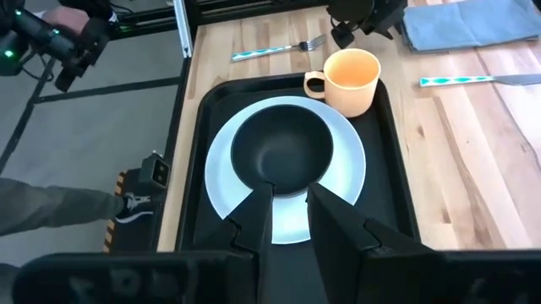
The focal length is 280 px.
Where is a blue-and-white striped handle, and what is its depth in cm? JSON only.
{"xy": [245, 55], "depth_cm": 61.8}
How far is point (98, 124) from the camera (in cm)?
175.3
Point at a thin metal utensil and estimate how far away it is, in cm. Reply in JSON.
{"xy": [307, 46], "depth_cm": 59.5}
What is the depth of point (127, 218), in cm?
130.7
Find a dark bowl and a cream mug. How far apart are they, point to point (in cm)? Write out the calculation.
Dark bowl: at (282, 140), depth ~ 45.8 cm
Cream mug: at (352, 67), depth ~ 46.1 cm
Gap across the image ~ 16.9 cm
Depth gap = 46.1 - 45.8 = 0.3 cm
Distance = sqrt(gap across the image**2 + depth gap**2) = sqrt(16.9**2 + 0.3**2) = 16.9 cm
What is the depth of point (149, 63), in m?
1.947
